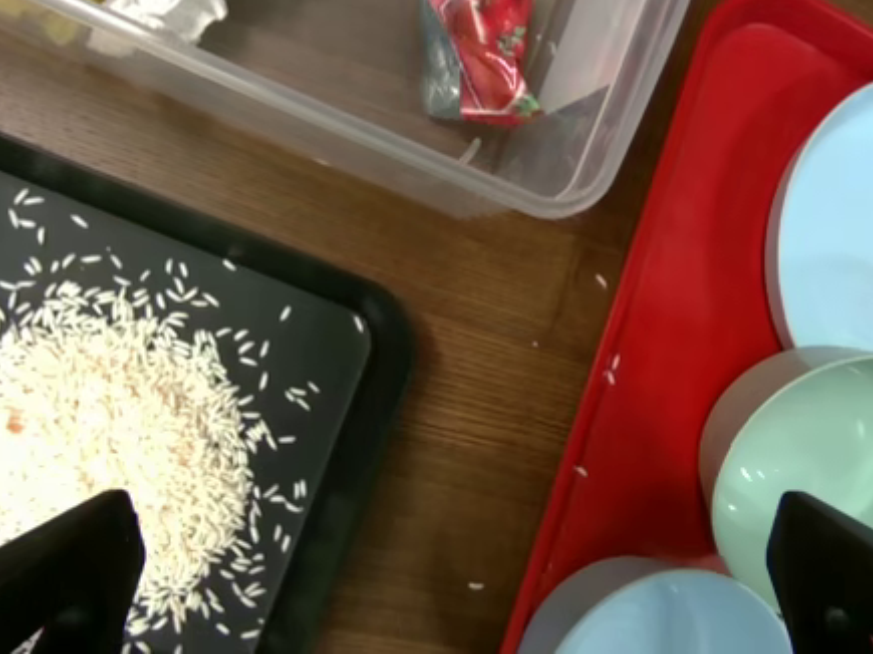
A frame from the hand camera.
Operator: In this wrist-camera shot, is the rice @ (x=77, y=414) to the right or the left of the black tray @ (x=358, y=352)?
Robot: Left.
Operator: Down or up in the picture: which way must the rice @ (x=77, y=414) go to end up at the red wrapper @ (x=480, y=13)?
Robot: Up.
Operator: To get to the rice @ (x=77, y=414), must the red wrapper @ (x=480, y=13) move right or left in the picture?
Robot: Left.
Operator: Determine whether a 29 cm forward translation of the gripper moves the fingertips beyond the point level with the black tray @ (x=358, y=352). Answer yes or no.
Robot: Yes.
